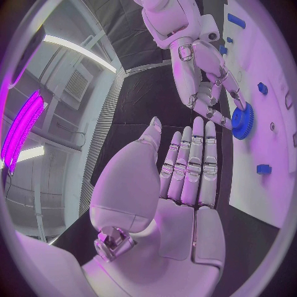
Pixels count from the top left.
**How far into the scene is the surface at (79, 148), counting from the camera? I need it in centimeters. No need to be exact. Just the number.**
132

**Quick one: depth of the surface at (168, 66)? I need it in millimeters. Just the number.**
834

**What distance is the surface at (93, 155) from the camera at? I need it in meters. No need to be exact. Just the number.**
1.09

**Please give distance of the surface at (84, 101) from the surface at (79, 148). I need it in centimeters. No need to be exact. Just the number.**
92

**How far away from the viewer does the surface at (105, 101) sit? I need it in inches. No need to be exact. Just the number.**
49

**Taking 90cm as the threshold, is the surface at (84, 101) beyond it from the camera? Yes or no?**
yes

